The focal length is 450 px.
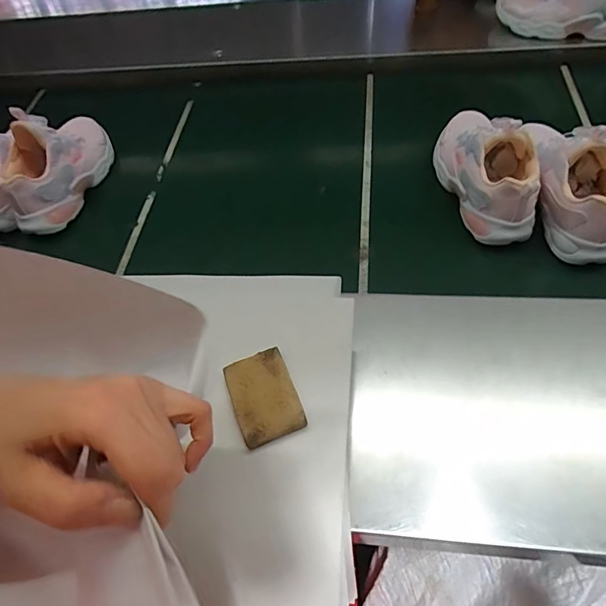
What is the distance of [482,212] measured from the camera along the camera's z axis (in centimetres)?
52.7

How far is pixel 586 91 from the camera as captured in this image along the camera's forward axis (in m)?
0.775

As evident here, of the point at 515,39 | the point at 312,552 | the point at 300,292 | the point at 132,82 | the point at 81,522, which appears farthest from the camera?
the point at 132,82

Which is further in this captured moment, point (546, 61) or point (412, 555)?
point (546, 61)

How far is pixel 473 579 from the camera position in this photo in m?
0.493

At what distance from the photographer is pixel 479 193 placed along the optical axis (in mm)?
522

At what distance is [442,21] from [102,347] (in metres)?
0.874

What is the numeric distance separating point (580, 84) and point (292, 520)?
834 millimetres

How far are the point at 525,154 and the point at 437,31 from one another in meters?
0.472

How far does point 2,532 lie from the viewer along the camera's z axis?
29.4 centimetres

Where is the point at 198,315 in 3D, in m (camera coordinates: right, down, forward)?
(-0.065, 0.008, 0.282)

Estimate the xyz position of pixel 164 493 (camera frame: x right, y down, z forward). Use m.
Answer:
(-0.058, 0.080, 0.190)

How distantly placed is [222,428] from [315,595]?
0.429ft

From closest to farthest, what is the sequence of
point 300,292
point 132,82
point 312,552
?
point 312,552 → point 300,292 → point 132,82

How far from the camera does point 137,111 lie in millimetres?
957

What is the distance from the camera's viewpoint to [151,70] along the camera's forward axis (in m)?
0.839

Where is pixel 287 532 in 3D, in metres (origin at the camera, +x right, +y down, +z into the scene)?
(-0.010, 0.159, 0.314)

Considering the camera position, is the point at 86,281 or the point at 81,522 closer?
the point at 81,522

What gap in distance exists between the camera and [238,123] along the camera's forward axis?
3.436 ft

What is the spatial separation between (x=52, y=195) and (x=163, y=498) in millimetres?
564

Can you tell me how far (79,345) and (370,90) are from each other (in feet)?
2.107

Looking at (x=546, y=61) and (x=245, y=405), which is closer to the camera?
(x=245, y=405)

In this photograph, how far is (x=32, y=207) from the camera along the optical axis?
0.603 meters
